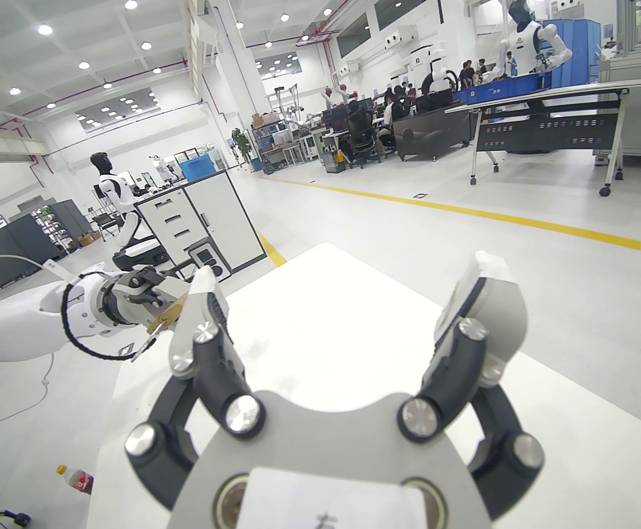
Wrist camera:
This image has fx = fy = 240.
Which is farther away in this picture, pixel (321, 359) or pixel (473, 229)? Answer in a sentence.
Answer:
In terms of distance to the camera, between pixel (321, 359) and pixel (473, 229) the larger belongs to pixel (473, 229).
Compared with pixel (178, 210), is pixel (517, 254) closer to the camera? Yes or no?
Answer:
Yes
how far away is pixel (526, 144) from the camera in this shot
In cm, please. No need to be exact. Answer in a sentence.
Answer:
The scene depth at pixel (526, 144) is 201 cm.
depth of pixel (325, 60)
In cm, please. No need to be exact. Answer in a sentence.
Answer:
The photo places pixel (325, 60) at a depth of 625 cm.
